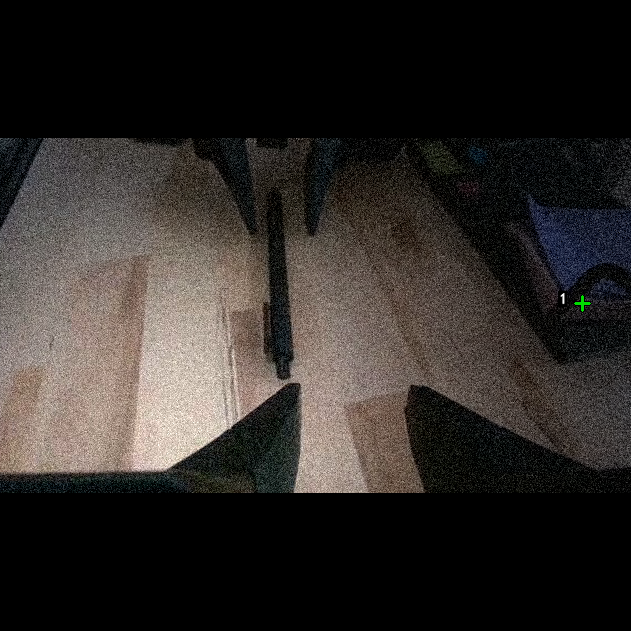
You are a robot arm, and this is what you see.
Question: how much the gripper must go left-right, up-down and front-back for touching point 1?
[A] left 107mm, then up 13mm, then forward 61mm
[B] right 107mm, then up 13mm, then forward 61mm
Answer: B

